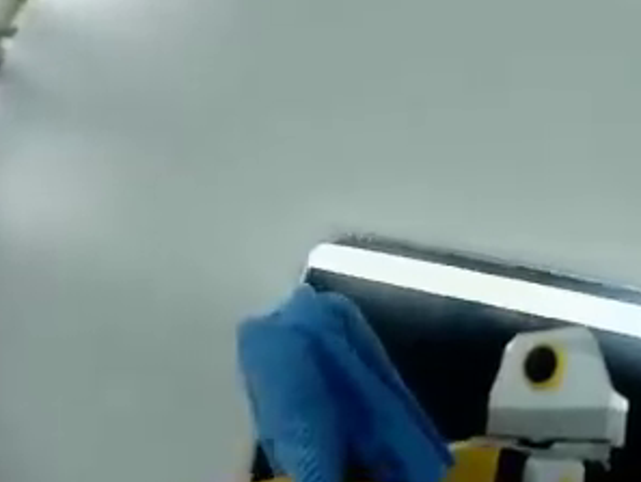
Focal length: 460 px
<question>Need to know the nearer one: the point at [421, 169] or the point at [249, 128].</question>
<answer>The point at [421, 169]</answer>
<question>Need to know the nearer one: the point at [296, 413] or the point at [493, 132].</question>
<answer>The point at [296, 413]</answer>
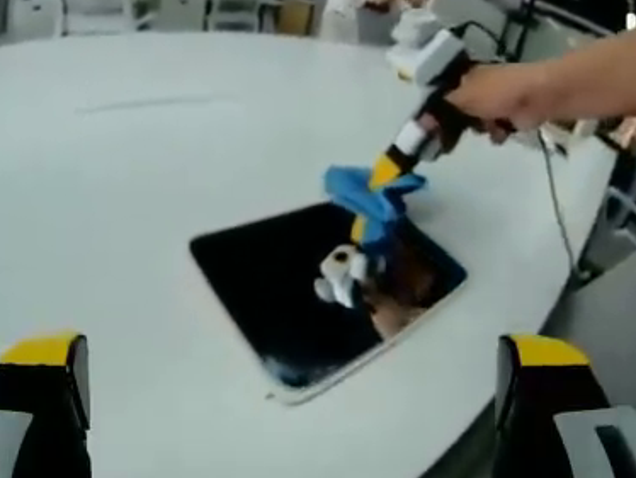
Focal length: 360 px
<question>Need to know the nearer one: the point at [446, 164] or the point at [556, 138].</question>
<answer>The point at [446, 164]</answer>
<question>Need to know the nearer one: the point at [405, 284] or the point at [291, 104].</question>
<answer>The point at [405, 284]</answer>
